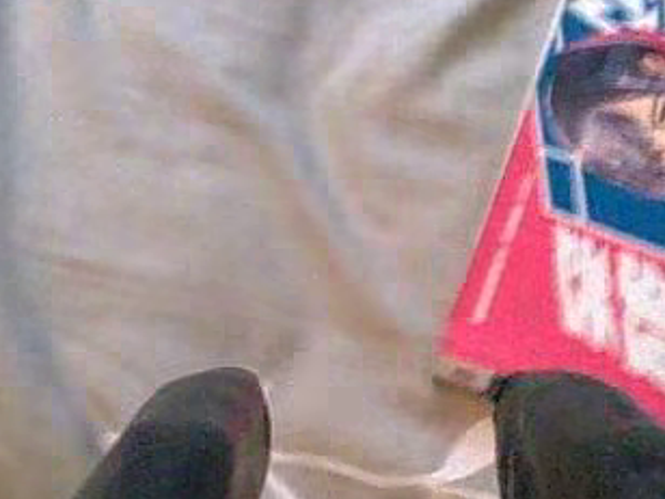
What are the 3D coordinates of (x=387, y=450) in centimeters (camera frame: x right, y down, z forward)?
(1.6, 5.9, 25.0)

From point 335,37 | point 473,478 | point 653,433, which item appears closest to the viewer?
point 653,433

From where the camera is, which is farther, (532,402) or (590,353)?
(590,353)

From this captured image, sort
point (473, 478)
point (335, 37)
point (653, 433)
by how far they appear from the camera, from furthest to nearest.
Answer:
1. point (335, 37)
2. point (473, 478)
3. point (653, 433)

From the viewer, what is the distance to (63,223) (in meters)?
0.270

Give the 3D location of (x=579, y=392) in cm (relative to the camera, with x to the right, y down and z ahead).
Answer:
(2.6, 1.5, 8.8)

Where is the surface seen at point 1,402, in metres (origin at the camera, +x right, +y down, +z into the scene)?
(-0.101, 0.047, 0.256)

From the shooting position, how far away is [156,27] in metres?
0.293

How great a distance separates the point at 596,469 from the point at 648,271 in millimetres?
200

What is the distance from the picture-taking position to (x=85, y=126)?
0.922 feet

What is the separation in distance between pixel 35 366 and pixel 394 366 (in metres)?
0.108

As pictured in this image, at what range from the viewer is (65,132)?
11.03 inches

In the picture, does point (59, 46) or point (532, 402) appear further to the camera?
point (59, 46)

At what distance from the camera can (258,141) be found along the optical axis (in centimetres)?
28.1

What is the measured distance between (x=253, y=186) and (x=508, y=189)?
7.9 centimetres

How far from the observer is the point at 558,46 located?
287mm

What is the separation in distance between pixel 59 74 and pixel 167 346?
0.098 m

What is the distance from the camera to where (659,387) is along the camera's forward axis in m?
0.245

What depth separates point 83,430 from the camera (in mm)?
253

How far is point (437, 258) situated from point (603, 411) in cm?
18.7

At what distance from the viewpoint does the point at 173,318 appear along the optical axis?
0.262m
